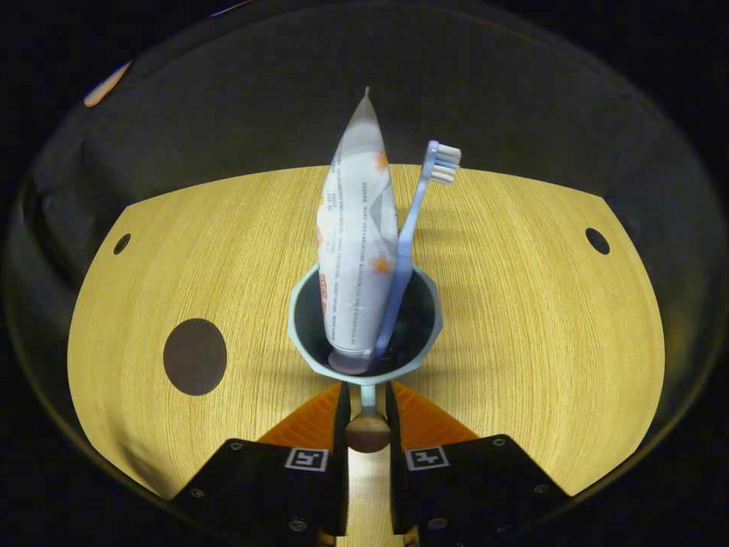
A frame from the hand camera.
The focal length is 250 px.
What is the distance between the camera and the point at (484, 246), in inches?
10.2 in
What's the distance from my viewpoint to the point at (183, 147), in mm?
260 mm
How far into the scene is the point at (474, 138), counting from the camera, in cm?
26.5 cm
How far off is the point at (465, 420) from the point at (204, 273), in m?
0.332 m
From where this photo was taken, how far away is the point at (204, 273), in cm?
25.0 cm
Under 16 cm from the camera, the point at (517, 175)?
No
